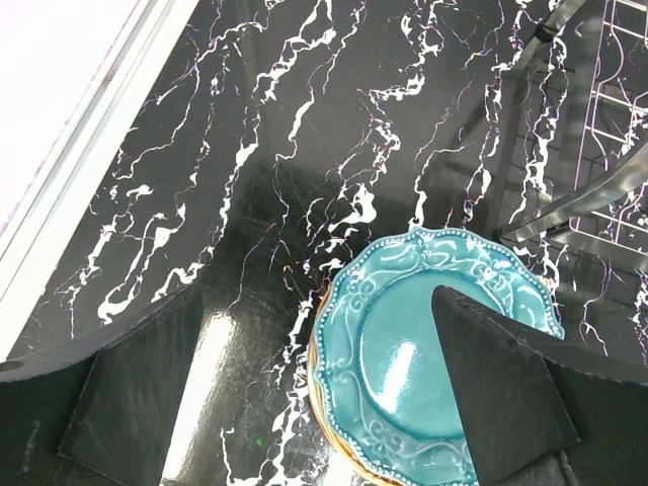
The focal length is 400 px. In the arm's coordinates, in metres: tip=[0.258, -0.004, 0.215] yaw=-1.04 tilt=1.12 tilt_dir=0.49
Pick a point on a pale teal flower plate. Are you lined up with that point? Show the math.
Pale teal flower plate: pixel (381, 377)
Spot straight below the gripper: (300, 325)
Gap right in the picture ≈ 0.065 m
Gap up in the picture ≈ -0.042 m
Picture right, in the arm's axes = (cos(yaw), sin(yaw)) = (cos(-1.04), sin(-1.04)) = (0.506, -0.862)
Picture up, in the arm's axes = (-sin(yaw), cos(yaw)) = (0.862, 0.506)
Move = gap right · picture right + gap up · picture up = 0.065 · (0.506, -0.862) + (-0.042) · (0.862, 0.506) = (-0.003, -0.077) m
Target = tip + move = (0.258, -0.004) + (-0.003, -0.077) = (0.255, -0.081) m
Distance to move = √((-0.003)² + (-0.077)²) = 0.077 m
Lined up (within 0.02 m)? 0.077 ≥ 0.02, so no
